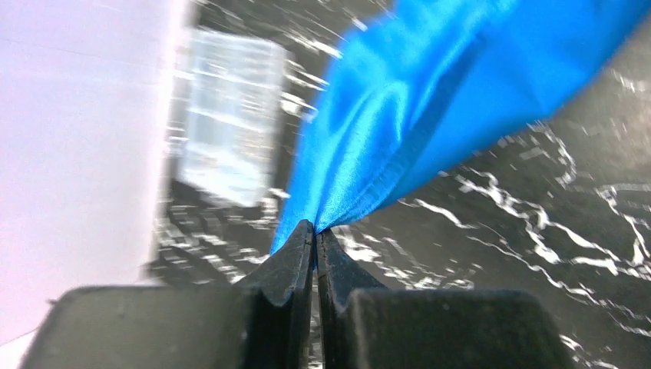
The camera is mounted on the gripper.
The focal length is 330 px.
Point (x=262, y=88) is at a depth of 398 mm.
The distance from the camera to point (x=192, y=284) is 572 mm.
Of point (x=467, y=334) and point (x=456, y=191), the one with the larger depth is point (x=456, y=191).
